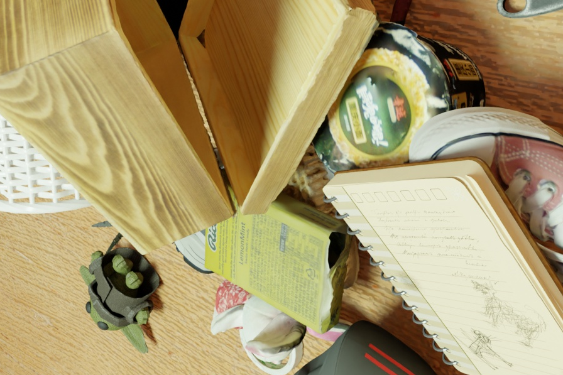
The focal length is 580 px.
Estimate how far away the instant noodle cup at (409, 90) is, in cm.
49.5
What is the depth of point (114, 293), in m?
0.851
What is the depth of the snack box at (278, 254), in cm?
60.0
